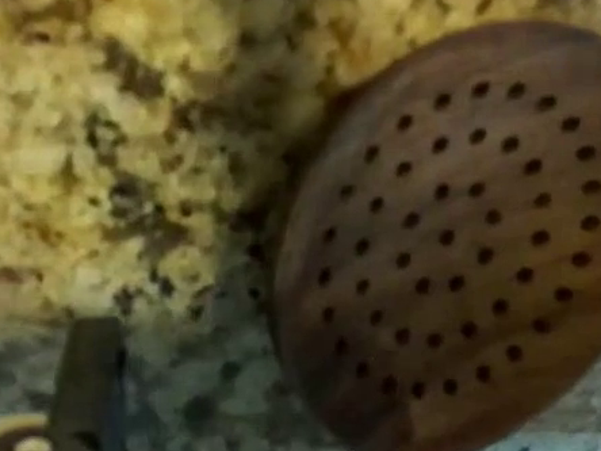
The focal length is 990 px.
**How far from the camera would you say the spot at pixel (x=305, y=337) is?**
6.7 in

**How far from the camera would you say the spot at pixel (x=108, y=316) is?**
6.8 in

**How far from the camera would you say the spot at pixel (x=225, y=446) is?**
7.7 in

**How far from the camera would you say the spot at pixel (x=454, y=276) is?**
7.1 in

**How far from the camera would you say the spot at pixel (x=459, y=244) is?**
7.0 in

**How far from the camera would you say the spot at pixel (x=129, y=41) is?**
6.2 in

